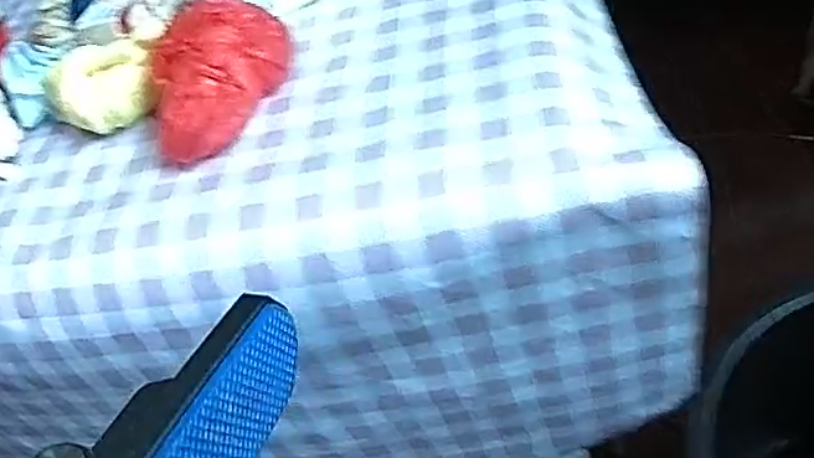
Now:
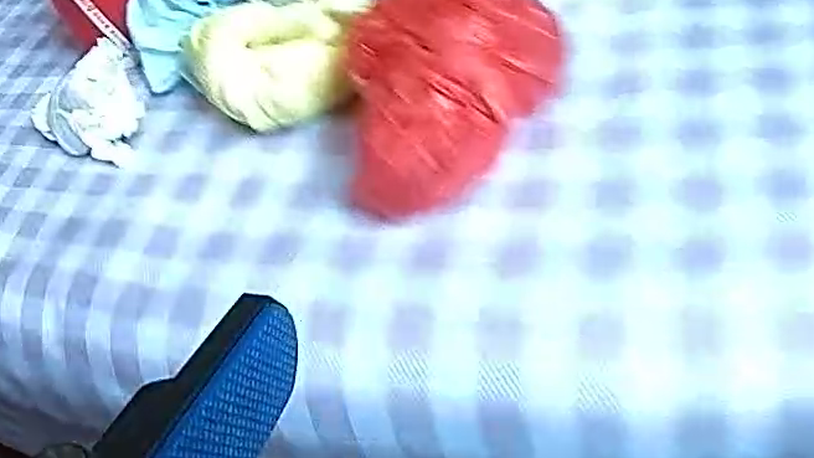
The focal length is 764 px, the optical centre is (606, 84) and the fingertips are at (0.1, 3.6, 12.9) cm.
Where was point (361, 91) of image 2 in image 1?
[161, 88]
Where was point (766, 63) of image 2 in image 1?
[434, 34]
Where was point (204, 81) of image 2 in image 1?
[60, 106]
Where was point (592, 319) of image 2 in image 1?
[304, 199]
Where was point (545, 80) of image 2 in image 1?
[278, 64]
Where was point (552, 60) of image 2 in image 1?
[284, 52]
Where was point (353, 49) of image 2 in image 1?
[154, 62]
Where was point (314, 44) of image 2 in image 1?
[131, 66]
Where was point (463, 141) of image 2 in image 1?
[222, 103]
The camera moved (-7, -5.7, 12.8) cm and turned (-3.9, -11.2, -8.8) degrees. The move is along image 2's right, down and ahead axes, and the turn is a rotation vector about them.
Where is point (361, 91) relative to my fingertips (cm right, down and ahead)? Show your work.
Match in image 1: (161, 88)
Lens distortion: too large to triangulate
Estimated depth ≈ 25.9 cm
Right of the camera ≈ -8.6 cm
Down from the camera ≈ 0.2 cm
Offset = (right, down, depth) − fingertips = (-8.6, 0.2, 25.9) − (0.1, 3.6, 12.9) = (-8.7, -3.4, 13.0) cm
Between the fingers? no
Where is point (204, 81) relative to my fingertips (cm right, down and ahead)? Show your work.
Match in image 1: (60, 106)
Lens distortion: too large to triangulate
Estimated depth ≈ 28.5 cm
Right of the camera ≈ -16.6 cm
Down from the camera ≈ -0.2 cm
Offset = (right, down, depth) − fingertips = (-16.6, -0.2, 28.5) − (0.1, 3.6, 12.9) = (-16.7, -3.8, 15.6) cm
Between the fingers? no
